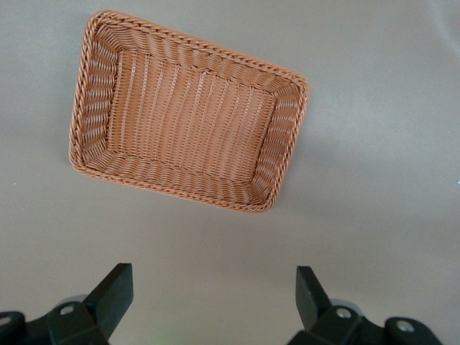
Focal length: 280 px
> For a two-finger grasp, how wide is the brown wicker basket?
About 242 millimeters.
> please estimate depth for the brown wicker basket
485 millimeters.
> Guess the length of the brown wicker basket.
Around 342 millimeters, longest side.
